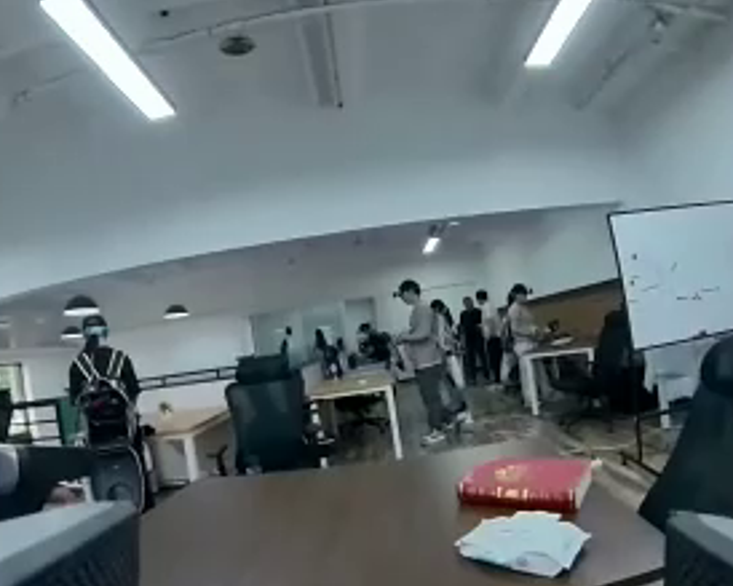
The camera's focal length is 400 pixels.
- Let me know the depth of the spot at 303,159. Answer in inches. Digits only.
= 150.4
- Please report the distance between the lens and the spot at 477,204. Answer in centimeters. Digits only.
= 373.5
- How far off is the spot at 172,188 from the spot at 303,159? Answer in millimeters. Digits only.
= 1326
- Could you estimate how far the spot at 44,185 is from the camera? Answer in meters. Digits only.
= 3.741
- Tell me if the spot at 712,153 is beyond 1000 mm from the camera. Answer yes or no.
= yes
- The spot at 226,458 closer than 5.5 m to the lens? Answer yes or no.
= yes
